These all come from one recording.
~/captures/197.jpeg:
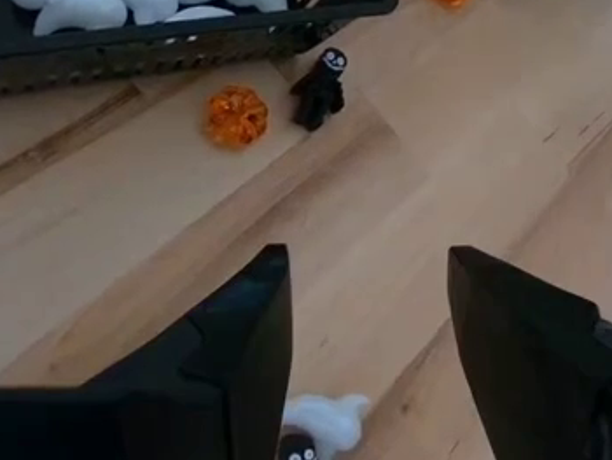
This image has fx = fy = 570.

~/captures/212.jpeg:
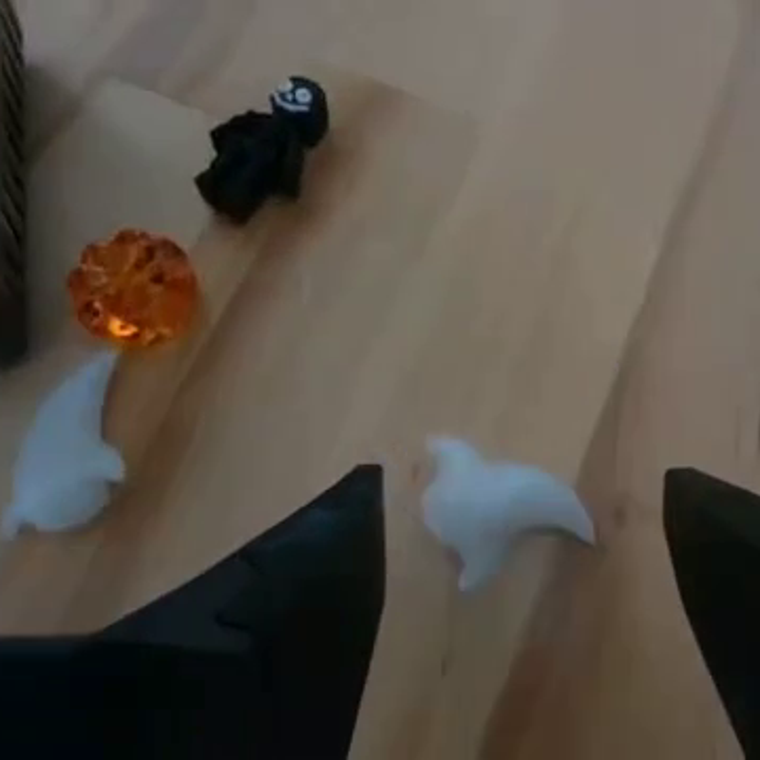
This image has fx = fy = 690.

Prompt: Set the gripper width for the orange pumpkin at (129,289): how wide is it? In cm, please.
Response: I'd say 2.3 cm.

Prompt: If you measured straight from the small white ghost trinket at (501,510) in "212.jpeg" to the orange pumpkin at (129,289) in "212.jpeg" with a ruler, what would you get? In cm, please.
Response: Roughly 8.4 cm.

